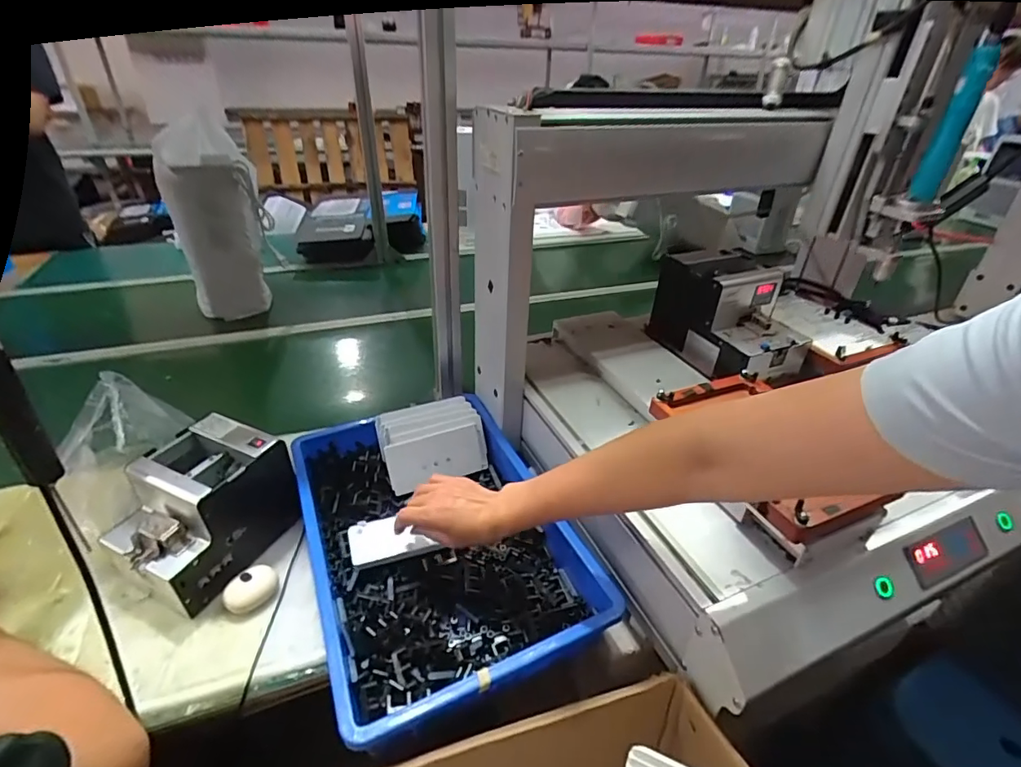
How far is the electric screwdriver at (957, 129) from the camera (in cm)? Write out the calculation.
Edges: (994, 39), (916, 204)
Physical span across the view ≈ 22.1 cm
Span in pixels = √((994 − 916)² + (204 − 39)²) = 183 px
Focal length ≈ 500 px
Depth = focal length × physical span ÷ span in pixels = 500 × 22.1 ÷ 183 = 60.4 cm
